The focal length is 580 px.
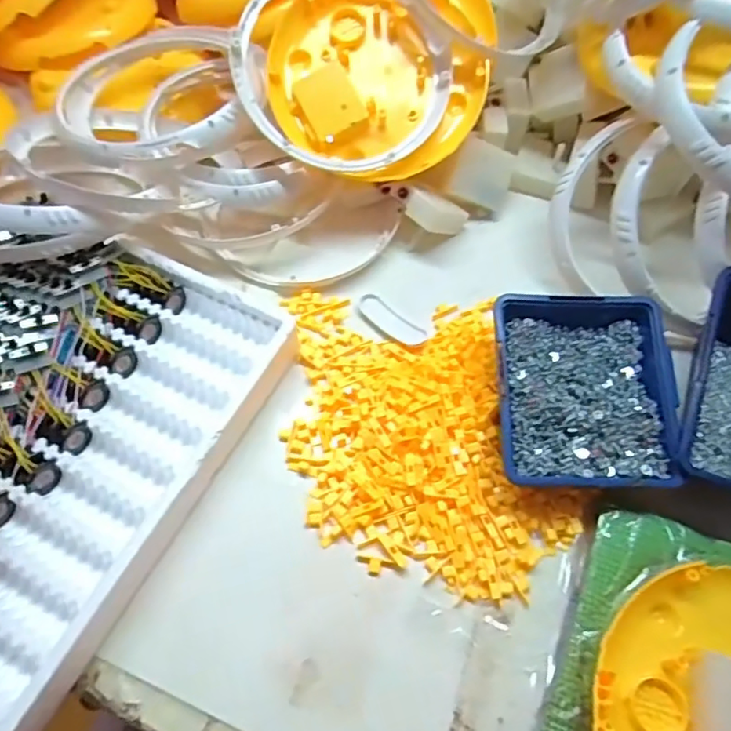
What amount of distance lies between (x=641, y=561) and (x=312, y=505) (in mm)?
224

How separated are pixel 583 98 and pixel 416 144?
0.150 m

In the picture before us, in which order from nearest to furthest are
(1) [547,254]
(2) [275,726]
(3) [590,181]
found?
(2) [275,726] → (1) [547,254] → (3) [590,181]

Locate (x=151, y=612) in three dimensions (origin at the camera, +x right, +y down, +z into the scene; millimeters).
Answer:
(-139, 160, 377)

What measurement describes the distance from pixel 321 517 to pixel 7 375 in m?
0.246

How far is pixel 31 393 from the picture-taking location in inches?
16.36

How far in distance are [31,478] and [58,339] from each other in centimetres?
10.4

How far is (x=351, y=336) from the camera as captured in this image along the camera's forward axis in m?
0.479

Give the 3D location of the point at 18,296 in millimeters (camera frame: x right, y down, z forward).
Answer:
(-264, -52, 443)

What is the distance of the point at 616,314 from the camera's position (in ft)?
1.428

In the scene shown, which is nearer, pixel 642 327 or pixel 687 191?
pixel 642 327

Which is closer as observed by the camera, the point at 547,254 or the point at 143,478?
the point at 143,478

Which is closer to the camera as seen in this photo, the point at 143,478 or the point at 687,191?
the point at 143,478

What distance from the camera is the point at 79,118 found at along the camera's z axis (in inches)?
20.53

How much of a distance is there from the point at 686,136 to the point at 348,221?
0.896 feet

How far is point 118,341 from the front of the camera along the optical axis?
0.448 meters

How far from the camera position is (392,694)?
35.8 cm

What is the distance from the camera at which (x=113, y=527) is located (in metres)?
0.394

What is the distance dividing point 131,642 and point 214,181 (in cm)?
35.9

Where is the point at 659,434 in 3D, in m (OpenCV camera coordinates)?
(0.201, 0.047, 0.397)

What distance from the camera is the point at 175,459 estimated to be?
398 mm

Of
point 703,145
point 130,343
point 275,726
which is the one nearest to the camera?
point 275,726

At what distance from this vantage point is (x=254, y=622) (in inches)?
14.77
